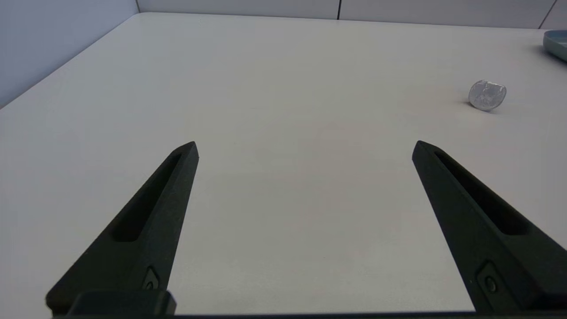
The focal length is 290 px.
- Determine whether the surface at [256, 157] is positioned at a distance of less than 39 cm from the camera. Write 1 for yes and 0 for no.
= 1
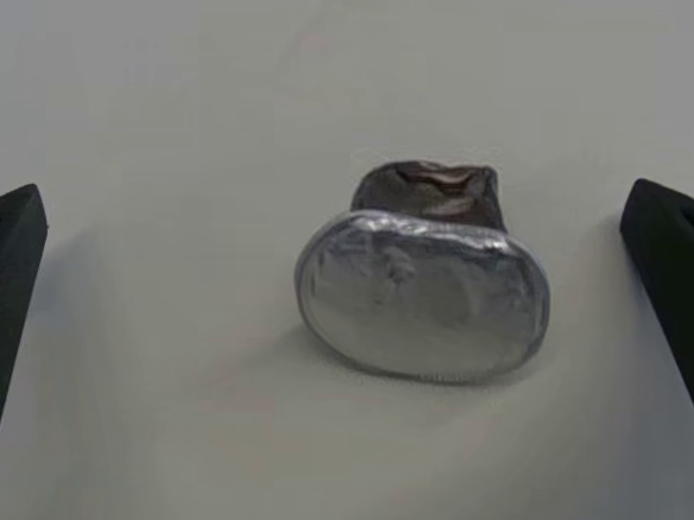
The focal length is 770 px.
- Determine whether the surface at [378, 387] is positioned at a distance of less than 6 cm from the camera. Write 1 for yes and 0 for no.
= 0
